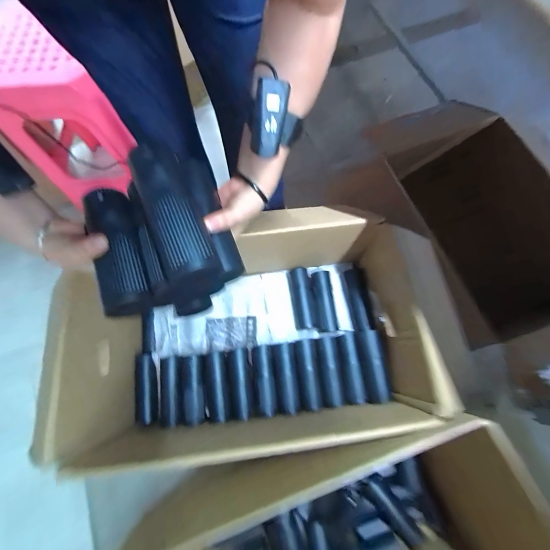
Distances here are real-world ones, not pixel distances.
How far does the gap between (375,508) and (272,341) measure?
50.2 centimetres

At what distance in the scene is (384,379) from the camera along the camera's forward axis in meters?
0.603

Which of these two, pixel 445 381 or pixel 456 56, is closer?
pixel 445 381

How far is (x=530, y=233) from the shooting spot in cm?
81.6

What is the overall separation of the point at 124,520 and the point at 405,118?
174.7 centimetres

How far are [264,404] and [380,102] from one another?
129.2 cm

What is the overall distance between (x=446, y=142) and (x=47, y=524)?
201.4 cm

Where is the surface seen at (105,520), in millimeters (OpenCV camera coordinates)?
(-491, 713, 758)

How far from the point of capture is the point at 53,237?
31.3 cm

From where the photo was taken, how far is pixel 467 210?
3.243ft

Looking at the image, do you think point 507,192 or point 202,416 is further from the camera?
point 507,192

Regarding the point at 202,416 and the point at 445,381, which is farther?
the point at 202,416

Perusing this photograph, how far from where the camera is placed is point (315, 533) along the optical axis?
2.140 ft

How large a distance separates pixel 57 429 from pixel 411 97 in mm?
1494

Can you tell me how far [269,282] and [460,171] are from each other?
2.818 ft

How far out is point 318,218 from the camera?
0.613 metres

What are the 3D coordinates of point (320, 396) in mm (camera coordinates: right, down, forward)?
(109, 294, 633)

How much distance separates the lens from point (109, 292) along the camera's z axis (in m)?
0.290

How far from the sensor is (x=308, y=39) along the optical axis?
26.0 cm

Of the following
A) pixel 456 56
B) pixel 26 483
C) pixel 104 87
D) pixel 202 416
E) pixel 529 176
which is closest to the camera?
pixel 104 87

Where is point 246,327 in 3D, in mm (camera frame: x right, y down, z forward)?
(-79, 146, 721)

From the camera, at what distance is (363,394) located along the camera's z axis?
615mm

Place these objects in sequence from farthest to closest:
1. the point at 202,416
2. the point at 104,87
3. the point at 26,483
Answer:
1. the point at 26,483
2. the point at 202,416
3. the point at 104,87
